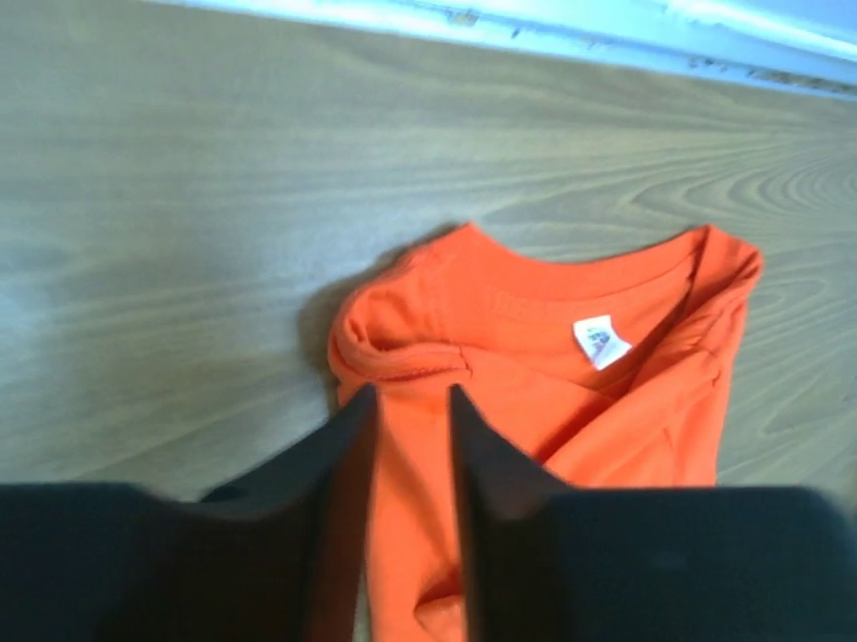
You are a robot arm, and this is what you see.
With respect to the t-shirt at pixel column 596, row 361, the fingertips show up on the left side of the frame.
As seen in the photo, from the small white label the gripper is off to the left.
